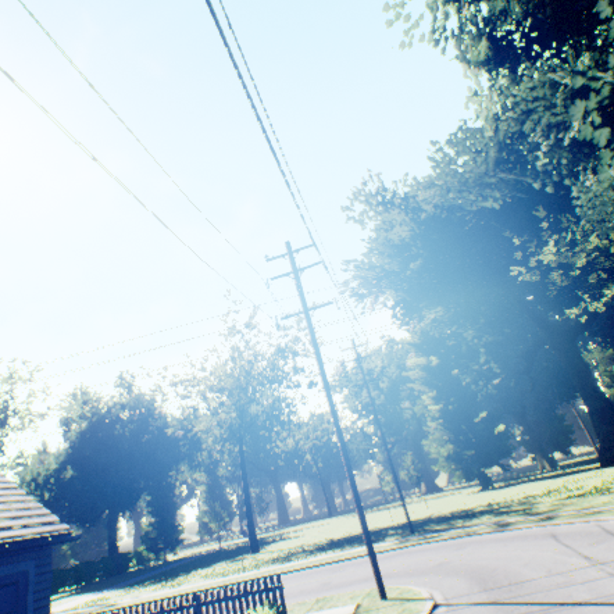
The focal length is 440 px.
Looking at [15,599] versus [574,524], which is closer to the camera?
[15,599]

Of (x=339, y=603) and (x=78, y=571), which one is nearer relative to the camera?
(x=339, y=603)

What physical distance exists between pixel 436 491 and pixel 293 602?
7661 cm

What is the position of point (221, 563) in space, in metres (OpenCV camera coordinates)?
(-7.46, 21.44, 38.56)

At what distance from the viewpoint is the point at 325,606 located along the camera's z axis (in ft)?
45.2

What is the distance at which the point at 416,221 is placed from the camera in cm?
4729

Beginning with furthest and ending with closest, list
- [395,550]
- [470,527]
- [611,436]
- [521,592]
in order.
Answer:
1. [611,436]
2. [470,527]
3. [395,550]
4. [521,592]

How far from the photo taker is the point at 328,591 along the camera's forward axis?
16612mm

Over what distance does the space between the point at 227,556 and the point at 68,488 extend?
77.7ft

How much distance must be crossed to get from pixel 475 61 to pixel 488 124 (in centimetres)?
296

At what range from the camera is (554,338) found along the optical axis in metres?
48.6

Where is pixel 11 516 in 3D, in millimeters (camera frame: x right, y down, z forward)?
(-7155, 5001, 10476)

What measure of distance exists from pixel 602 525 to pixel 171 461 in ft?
192

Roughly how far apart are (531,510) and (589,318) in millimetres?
26809

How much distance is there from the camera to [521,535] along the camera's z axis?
18.9 m

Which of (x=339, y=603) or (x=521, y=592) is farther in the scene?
(x=339, y=603)

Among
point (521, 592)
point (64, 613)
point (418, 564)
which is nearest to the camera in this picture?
point (521, 592)

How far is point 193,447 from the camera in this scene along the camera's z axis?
6745 centimetres

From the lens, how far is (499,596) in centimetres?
1133

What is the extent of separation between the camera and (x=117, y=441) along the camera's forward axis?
60.4m

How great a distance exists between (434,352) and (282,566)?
136 ft

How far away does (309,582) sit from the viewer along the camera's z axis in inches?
754

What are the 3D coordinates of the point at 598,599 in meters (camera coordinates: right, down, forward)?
(5.61, 5.66, 9.67)
